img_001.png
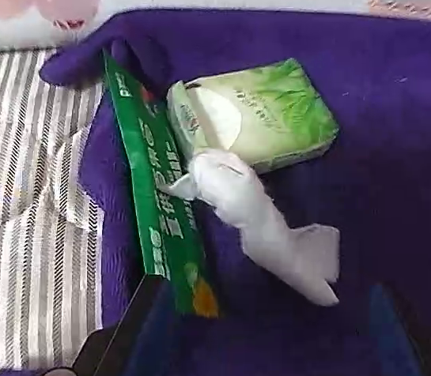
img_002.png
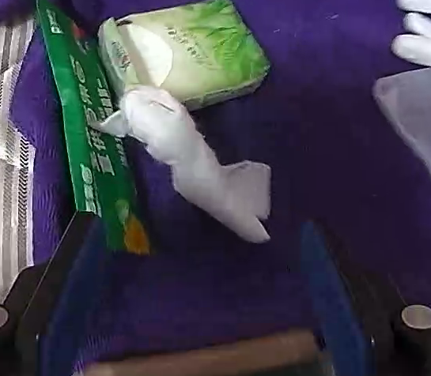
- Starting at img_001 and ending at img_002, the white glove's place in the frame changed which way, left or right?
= left
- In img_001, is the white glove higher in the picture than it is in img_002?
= no
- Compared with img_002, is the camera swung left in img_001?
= yes
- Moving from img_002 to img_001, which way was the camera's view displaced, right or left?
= left
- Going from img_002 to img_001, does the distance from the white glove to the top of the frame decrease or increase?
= increase
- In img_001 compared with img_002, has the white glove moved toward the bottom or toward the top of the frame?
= toward the bottom
